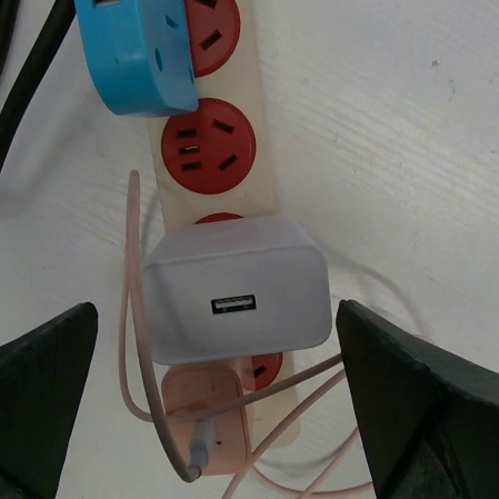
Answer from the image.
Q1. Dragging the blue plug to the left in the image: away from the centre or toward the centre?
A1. away from the centre

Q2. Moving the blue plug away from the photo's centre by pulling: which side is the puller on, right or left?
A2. left

